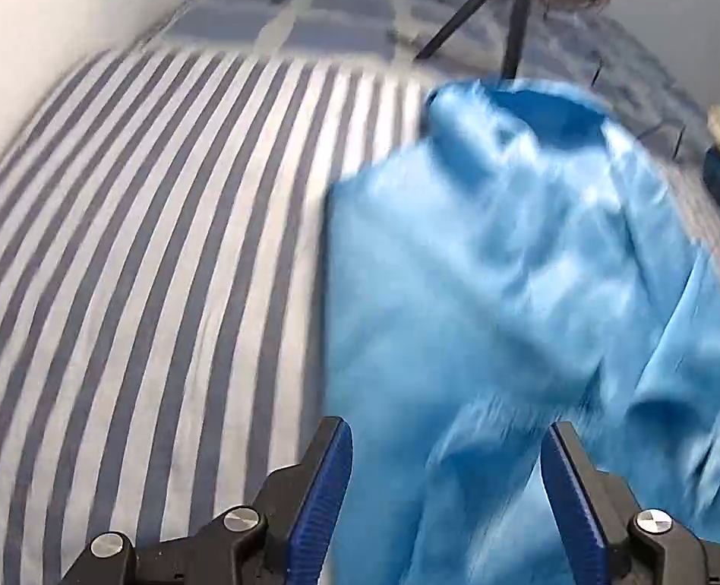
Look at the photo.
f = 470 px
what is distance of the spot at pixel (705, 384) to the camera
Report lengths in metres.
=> 0.241
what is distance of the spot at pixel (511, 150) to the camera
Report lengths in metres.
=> 0.331
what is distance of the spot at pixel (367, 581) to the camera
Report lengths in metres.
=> 0.157
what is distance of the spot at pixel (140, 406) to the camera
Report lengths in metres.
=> 0.194
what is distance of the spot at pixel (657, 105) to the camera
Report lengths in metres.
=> 0.681
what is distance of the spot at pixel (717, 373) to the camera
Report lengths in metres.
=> 0.248
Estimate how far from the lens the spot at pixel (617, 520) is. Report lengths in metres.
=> 0.070
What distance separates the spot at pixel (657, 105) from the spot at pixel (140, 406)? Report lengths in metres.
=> 0.889
